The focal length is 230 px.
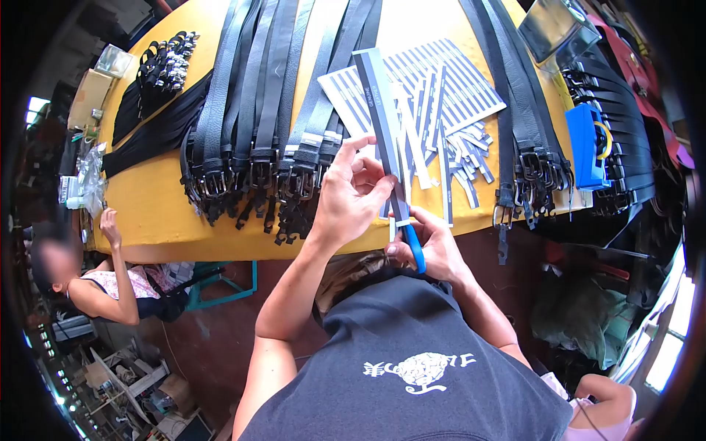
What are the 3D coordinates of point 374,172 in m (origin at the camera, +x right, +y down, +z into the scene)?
(0.022, -0.064, 0.266)

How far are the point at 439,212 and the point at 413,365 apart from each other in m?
0.28

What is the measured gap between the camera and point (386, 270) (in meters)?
0.54

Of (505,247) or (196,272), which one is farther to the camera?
(196,272)

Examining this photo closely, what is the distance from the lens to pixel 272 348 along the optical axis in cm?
27.9

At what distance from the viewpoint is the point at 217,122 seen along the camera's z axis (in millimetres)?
372

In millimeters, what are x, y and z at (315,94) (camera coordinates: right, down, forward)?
(-79, -257, 382)

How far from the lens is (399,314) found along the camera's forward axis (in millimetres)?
335

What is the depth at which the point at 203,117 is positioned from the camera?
374mm

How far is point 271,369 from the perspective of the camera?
236mm

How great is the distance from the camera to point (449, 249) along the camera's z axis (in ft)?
0.92

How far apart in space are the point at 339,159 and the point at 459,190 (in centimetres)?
26.8

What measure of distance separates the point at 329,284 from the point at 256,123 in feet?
1.38

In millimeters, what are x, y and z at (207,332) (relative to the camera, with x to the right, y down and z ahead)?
(-1219, 867, 1406)

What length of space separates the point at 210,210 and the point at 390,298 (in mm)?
433

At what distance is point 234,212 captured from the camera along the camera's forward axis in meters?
0.46

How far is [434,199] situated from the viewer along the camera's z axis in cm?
40.2

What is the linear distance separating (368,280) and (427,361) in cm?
32.6

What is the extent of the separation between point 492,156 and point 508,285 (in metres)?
1.51
